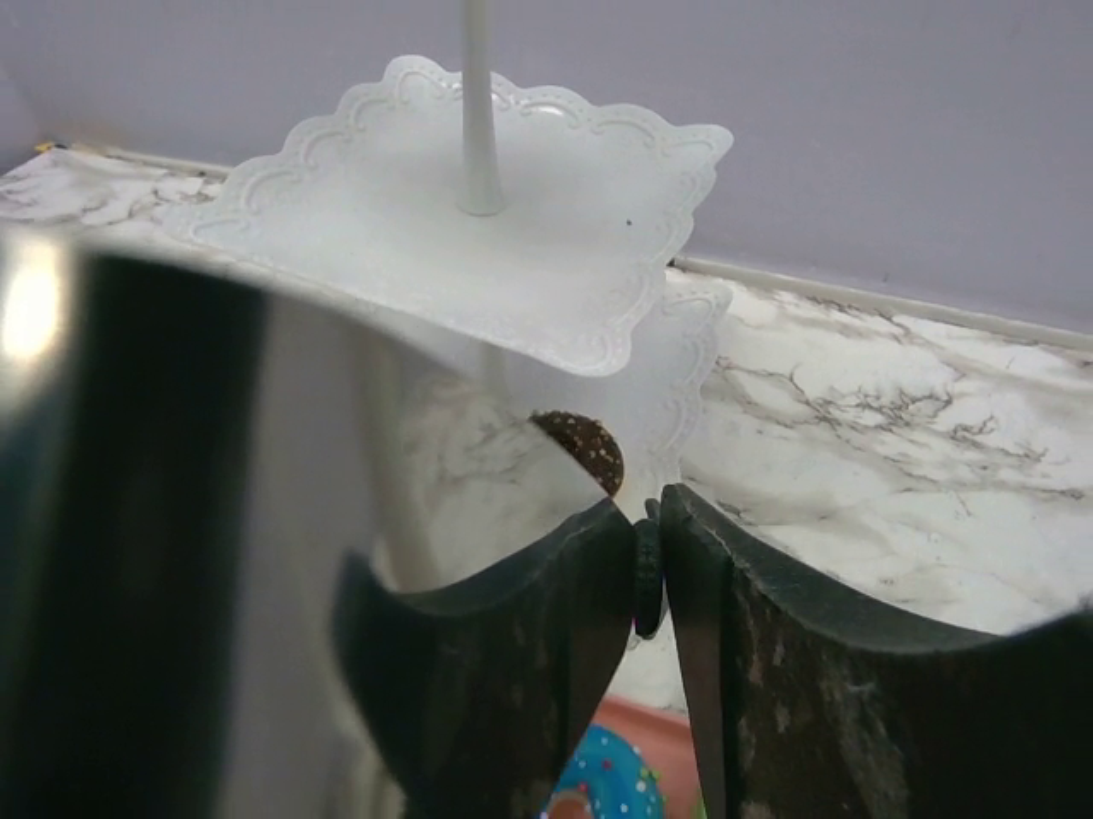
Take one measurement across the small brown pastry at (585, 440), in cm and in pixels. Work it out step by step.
True span ≈ 4.9 cm
Edges: (556, 411), (622, 476)
Span in pixels = sqrt((622 - 556)^2 + (476 - 411)^2) = 93 px
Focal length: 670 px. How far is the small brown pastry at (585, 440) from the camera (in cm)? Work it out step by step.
Depth = focal length * true span / span in pixels = 670 * 4.9 / 93 = 35.3 cm
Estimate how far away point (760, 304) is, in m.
0.469
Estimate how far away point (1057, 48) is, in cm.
36.1
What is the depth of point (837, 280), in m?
0.485
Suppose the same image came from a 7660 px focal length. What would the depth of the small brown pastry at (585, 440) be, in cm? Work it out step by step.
Depth = focal length * true span / span in pixels = 7660 * 4.9 / 93 = 403.6 cm
